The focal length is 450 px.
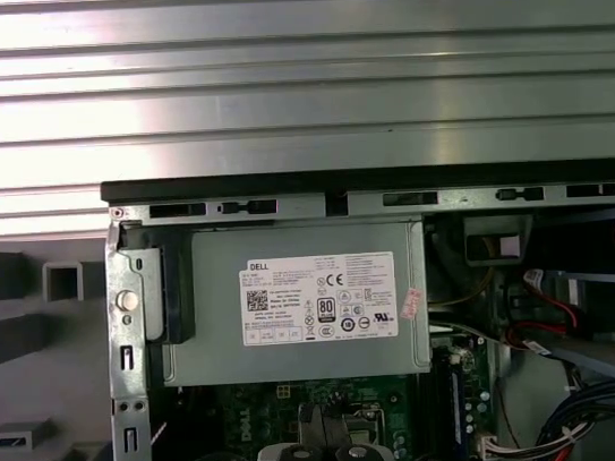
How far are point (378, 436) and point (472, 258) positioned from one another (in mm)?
194

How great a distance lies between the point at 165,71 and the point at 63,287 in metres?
0.198

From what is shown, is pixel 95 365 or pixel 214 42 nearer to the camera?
pixel 95 365

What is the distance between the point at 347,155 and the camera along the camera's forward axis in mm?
389

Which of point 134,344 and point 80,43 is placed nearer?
point 134,344

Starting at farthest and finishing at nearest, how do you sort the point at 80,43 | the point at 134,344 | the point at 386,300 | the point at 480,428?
the point at 80,43, the point at 480,428, the point at 386,300, the point at 134,344

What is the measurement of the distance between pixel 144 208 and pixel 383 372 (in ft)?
0.463

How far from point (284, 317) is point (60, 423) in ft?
0.863

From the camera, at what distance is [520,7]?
40.6cm

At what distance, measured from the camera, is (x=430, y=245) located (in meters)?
0.379

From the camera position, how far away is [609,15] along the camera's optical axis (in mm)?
409

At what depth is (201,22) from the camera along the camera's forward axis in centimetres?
39.0

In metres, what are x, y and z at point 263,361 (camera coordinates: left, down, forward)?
(0.022, 0.065, 0.219)

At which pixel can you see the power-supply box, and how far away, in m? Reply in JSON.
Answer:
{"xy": [295, 304], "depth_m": 0.221}

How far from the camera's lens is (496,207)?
0.220 metres

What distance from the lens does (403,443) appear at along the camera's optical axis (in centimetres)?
35.6

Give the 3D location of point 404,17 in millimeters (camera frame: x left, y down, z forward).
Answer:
(-85, -187, 400)

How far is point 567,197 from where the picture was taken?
22.3 cm
